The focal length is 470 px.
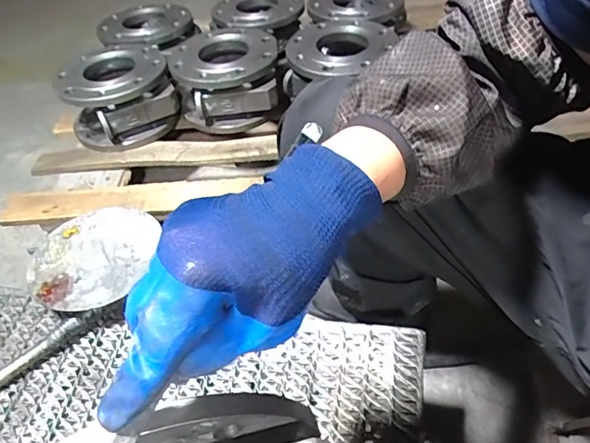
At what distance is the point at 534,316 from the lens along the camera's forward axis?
40.0cm

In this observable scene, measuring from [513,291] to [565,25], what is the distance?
223mm

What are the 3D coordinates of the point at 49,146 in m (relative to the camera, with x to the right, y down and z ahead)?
(-0.603, -0.183, 1.151)

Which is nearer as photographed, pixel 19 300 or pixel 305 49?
pixel 19 300

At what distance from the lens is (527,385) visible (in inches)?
27.06

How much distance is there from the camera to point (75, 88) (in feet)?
2.771

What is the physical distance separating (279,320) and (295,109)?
24.1 centimetres

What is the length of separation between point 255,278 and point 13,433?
1.424 feet

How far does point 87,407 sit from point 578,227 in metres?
0.508

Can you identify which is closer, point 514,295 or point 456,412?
point 514,295

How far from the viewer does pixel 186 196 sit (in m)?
0.845

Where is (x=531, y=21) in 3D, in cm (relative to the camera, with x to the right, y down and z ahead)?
(13.8, -11.7, 27.5)

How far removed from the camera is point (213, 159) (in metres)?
0.908

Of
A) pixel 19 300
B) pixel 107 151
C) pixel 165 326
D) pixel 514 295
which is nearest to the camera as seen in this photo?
pixel 165 326

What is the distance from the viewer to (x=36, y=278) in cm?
57.4

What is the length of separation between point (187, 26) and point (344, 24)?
36.3cm

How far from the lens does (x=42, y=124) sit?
1251mm

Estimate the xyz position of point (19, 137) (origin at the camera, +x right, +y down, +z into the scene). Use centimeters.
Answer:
(-73.7, -22.6, 125.8)

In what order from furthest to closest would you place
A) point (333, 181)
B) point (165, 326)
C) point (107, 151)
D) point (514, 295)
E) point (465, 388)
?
point (107, 151) → point (465, 388) → point (514, 295) → point (333, 181) → point (165, 326)

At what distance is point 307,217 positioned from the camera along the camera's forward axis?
23.6 centimetres

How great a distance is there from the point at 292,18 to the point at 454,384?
812mm

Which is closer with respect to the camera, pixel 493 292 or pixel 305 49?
pixel 493 292

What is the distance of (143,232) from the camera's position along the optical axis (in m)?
0.617
